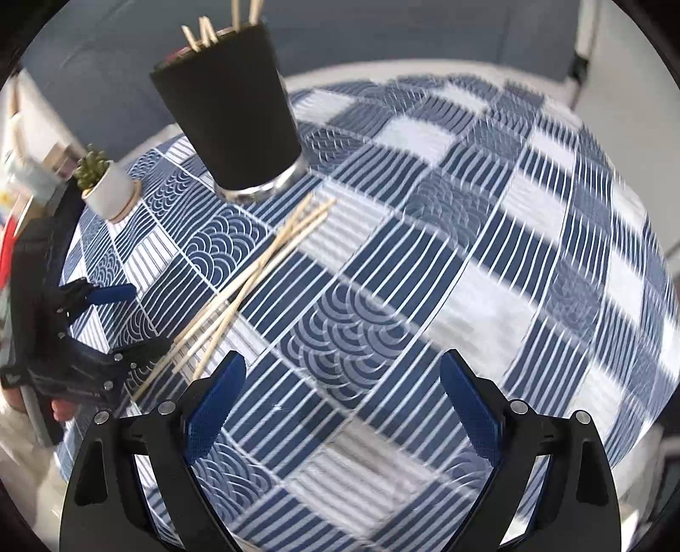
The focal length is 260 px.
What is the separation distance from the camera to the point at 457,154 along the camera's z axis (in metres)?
0.236

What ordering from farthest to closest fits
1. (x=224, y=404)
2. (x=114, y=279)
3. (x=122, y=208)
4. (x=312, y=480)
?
(x=122, y=208) → (x=114, y=279) → (x=312, y=480) → (x=224, y=404)

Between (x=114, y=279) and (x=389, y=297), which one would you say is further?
(x=114, y=279)

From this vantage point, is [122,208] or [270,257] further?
[122,208]

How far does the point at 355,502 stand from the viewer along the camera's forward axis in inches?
5.21

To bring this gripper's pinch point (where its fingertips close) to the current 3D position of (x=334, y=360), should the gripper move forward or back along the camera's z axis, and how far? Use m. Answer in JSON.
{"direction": "forward", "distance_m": 0.046}

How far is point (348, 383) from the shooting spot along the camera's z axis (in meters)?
0.168

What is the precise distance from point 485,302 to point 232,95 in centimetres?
24.6

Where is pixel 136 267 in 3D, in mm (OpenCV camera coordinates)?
(-237, -18, 239)

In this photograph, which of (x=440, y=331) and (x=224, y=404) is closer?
(x=224, y=404)

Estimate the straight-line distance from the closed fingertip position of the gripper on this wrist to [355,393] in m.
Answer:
0.053

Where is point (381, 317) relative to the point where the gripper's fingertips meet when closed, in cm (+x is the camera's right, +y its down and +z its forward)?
(2.8, -1.2, 5.4)

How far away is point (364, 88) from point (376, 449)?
43.3cm

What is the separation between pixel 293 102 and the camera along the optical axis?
317 millimetres

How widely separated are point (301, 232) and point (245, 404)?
147mm

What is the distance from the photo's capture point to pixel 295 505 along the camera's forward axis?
0.442ft

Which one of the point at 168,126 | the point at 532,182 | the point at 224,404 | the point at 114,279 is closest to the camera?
the point at 224,404

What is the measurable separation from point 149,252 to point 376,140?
0.946 ft

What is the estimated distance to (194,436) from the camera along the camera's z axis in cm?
6.2

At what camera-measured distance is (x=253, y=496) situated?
139 mm

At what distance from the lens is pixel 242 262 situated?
0.713 ft

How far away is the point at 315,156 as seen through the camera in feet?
0.845

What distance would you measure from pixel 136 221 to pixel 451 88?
0.497 meters

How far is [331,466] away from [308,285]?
136 millimetres

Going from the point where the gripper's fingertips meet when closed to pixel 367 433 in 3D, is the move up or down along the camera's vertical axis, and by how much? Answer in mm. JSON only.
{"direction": "down", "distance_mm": 64}

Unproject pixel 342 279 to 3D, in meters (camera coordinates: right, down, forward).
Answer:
(0.003, -0.002, 0.198)

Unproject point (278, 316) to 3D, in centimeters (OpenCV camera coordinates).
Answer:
(-4.6, 2.6, 19.4)
